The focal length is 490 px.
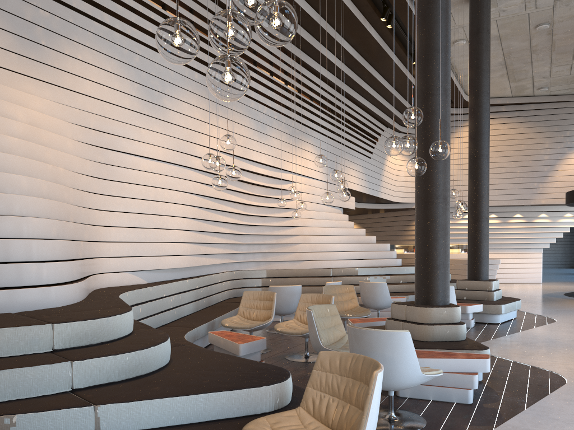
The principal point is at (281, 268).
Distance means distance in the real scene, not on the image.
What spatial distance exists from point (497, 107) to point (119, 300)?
15648mm

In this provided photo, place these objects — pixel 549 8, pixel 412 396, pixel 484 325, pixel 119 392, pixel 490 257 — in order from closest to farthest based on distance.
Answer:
pixel 119 392
pixel 412 396
pixel 484 325
pixel 549 8
pixel 490 257

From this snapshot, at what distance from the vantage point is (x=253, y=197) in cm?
920

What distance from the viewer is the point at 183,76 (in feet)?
22.7

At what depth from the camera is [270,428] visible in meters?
2.67

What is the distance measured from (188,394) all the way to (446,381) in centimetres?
253

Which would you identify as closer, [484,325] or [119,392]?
[119,392]

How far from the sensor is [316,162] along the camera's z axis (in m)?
6.31

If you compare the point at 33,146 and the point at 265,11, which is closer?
the point at 265,11

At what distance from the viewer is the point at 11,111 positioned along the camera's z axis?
4.50 meters

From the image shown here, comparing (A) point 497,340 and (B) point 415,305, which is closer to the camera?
(B) point 415,305

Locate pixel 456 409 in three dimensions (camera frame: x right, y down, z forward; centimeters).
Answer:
(145, 117, 410)

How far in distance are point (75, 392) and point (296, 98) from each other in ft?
28.0

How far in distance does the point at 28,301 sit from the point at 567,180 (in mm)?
16846

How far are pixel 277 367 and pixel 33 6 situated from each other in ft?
14.3

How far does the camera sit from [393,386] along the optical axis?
3.58m

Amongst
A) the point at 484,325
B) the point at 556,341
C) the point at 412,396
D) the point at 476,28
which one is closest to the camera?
the point at 412,396

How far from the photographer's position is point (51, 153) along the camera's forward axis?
15.7 ft

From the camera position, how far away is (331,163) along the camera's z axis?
11.7m

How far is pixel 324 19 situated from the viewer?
9579mm

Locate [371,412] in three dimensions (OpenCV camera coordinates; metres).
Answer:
(0.42, 0.68, 2.33)

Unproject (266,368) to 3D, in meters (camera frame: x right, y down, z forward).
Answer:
(-0.10, 0.66, 3.26)

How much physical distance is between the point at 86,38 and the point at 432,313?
15.8ft
